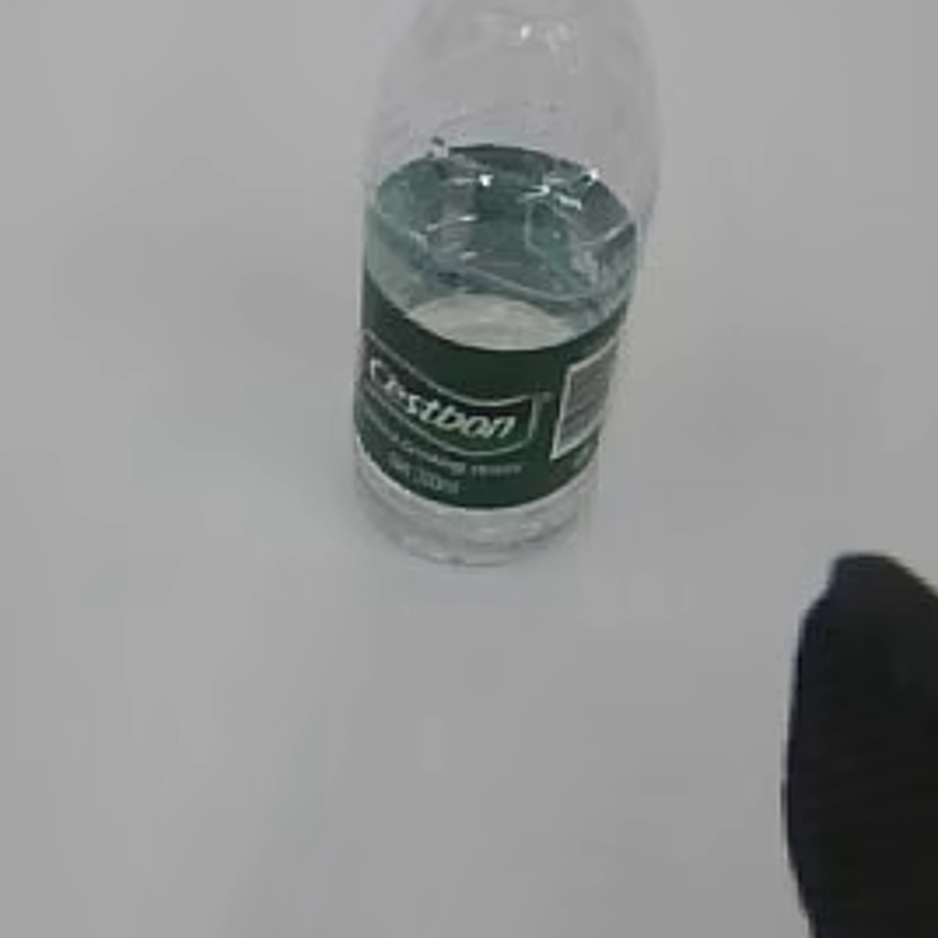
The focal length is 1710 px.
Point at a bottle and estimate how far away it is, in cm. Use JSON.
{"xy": [502, 208], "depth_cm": 32.4}
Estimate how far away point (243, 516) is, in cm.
40.9
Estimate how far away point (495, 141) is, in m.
0.319
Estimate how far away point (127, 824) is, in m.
0.354
